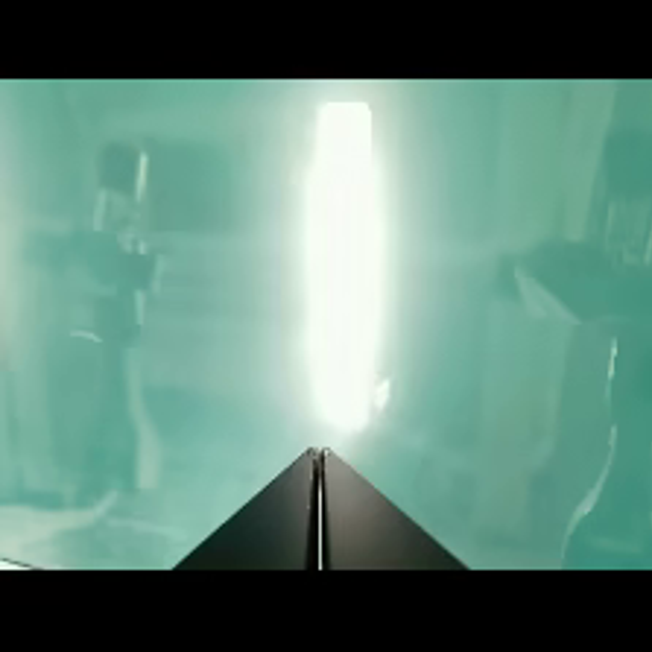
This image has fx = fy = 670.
the surface at (x=214, y=542) depth ... 11.2 centimeters.
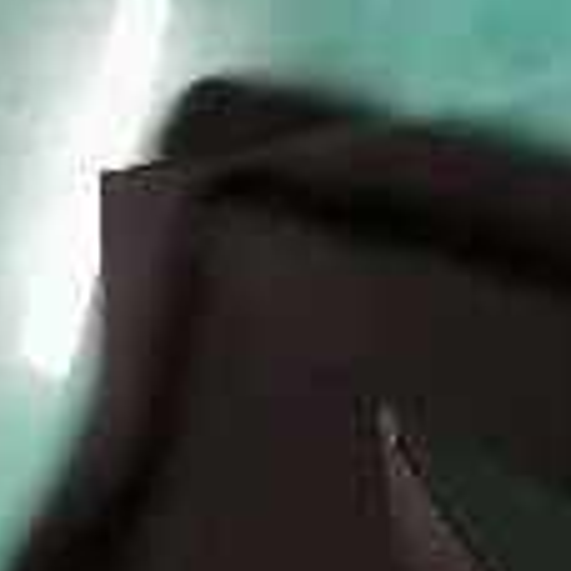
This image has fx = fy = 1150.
the surface at (x=528, y=323) depth ... 26.6 centimeters.
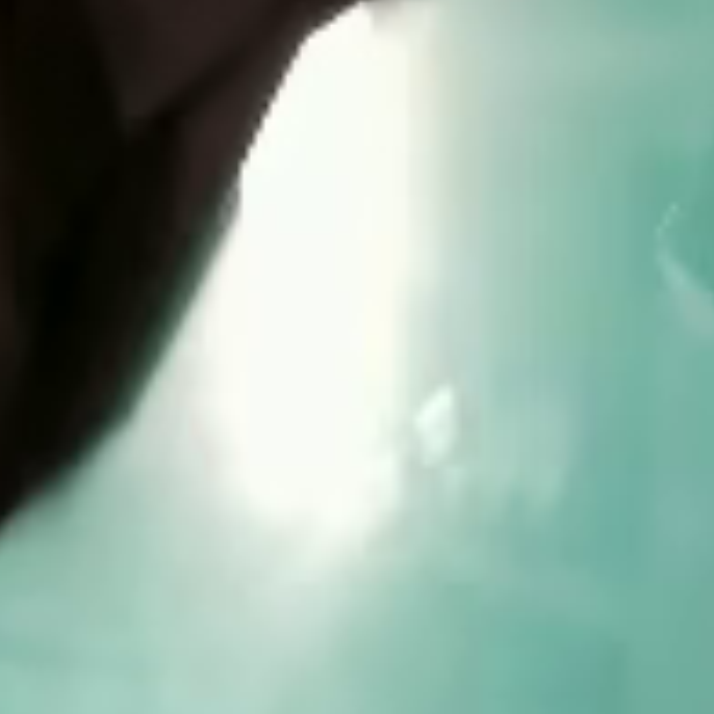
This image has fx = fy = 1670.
the surface at (x=703, y=593) depth ... 31.5 centimeters.
